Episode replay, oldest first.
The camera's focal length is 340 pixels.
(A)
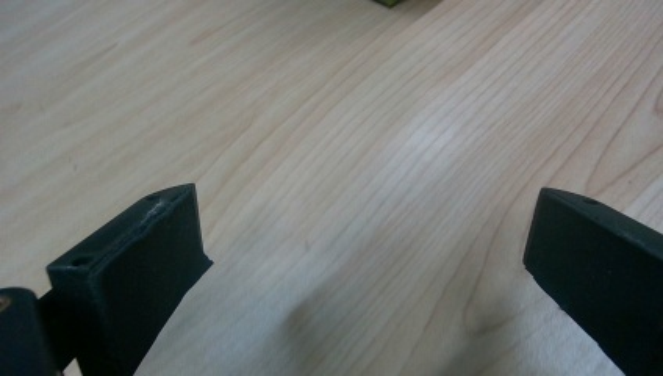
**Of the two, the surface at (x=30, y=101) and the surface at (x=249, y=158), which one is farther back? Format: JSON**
{"result": "surface at (x=30, y=101)"}

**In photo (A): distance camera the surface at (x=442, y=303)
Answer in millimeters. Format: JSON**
{"result_mm": 111}

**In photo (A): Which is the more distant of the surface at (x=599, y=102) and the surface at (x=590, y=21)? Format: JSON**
{"result": "surface at (x=590, y=21)"}

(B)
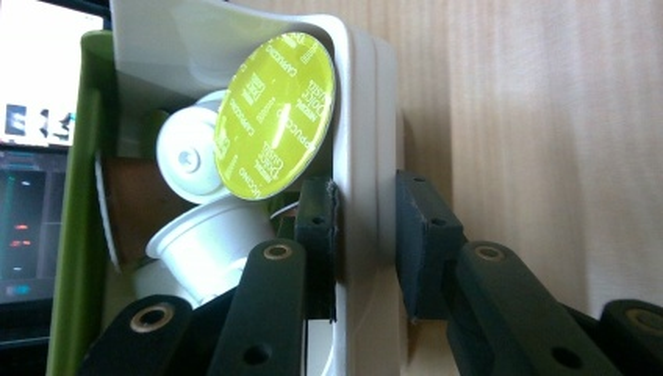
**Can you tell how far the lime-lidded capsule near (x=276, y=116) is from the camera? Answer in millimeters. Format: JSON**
{"result_mm": 90}

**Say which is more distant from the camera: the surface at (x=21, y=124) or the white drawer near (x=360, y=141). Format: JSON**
{"result": "surface at (x=21, y=124)"}

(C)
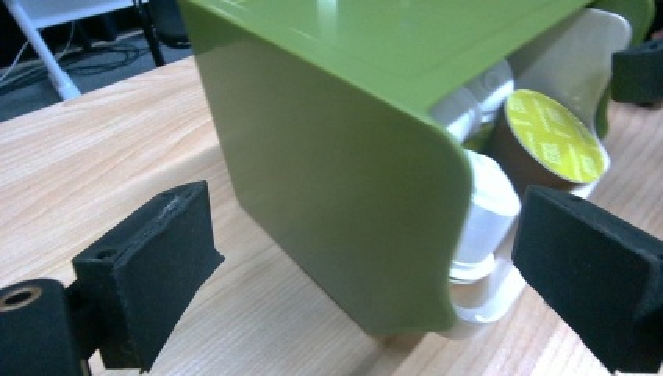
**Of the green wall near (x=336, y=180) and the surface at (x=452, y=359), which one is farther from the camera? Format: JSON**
{"result": "surface at (x=452, y=359)"}

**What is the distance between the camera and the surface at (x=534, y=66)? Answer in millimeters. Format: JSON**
{"result_mm": 170}

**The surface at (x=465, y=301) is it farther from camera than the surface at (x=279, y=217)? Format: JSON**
{"result": false}

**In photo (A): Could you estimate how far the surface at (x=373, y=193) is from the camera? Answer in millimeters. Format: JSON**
{"result_mm": 137}

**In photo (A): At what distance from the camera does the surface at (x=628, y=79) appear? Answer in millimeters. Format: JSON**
{"result_mm": 141}

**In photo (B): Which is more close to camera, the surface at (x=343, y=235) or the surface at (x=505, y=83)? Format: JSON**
{"result": "surface at (x=343, y=235)"}

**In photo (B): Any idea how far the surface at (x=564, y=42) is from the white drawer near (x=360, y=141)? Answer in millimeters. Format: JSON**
{"result_mm": 72}

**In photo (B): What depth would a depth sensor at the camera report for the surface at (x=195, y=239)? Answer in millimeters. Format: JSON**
{"result_mm": 107}

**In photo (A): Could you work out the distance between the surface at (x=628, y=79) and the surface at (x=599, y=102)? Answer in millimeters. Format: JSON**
{"result_mm": 18}

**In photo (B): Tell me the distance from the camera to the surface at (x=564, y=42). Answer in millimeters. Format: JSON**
{"result_mm": 102}

